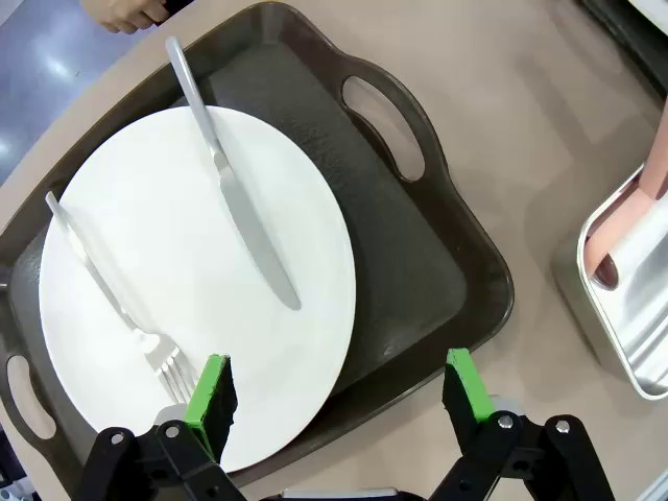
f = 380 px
depth of pixel (23,249) (centimeters): 27.2
depth reading for pixel (426,323) (centimeters): 22.9
pixel (240,233) z distance from camera (centimeters): 23.6
nearest to cam (pixel (449,75)|pixel (111,474)): pixel (111,474)
pixel (111,474) distance from pixel (383,440) (centimeters): 18.6
